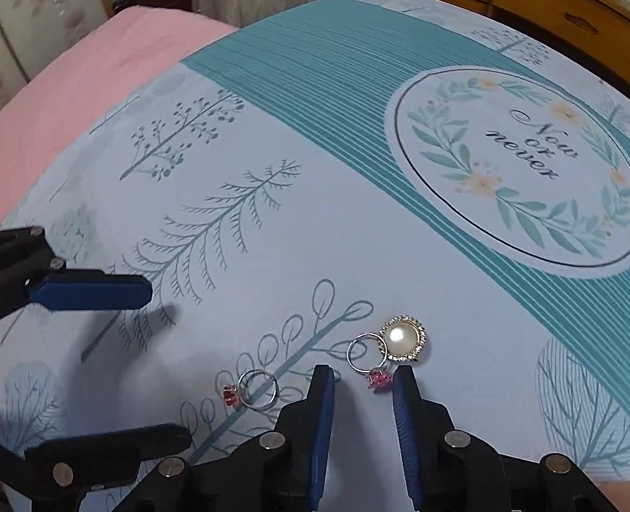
<question>distance pixel (151, 455) and pixel (364, 464)
Give it in cm. Just the number.</question>
<answer>7.9</answer>
<question>Checking: how far is pixel (315, 164) from my camera right now, in cm? Just the number.</question>
<answer>18.3</answer>
<question>Depth check: which is nearer the camera, pixel (313, 115) or pixel (100, 385)?</question>
<answer>pixel (100, 385)</answer>
<question>Depth check: which is nearer the camera, pixel (215, 304) or pixel (151, 455)?</question>
<answer>pixel (151, 455)</answer>
